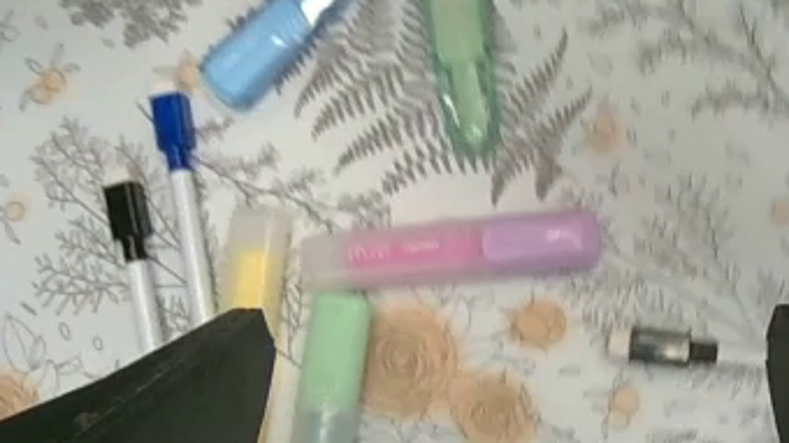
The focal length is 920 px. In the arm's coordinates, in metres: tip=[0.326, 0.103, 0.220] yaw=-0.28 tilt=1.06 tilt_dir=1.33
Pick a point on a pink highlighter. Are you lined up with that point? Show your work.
Pink highlighter: at (451, 249)
Spot straight below the gripper: (567, 362)
Error right in the picture ≈ -0.043 m
Error up in the picture ≈ 0.043 m
Picture right, in the arm's axes = (cos(yaw), sin(yaw)) = (cos(-0.28), sin(-0.28)) = (0.961, -0.276)
Picture up, in the arm's axes = (-sin(yaw), cos(yaw)) = (0.276, 0.961)
Move = error right * picture right + error up * picture up = -0.043 * (0.961, -0.276) + 0.043 * (0.276, 0.961) = (-0.029, 0.053) m
Goal = tip + move = (0.326, 0.103) + (-0.029, 0.053) = (0.297, 0.156) m
Distance to move = sqrt((-0.029)^2 + 0.053^2) = 0.060 m
Lined up (within 0.02 m)? 0.060 >= 0.02, so no
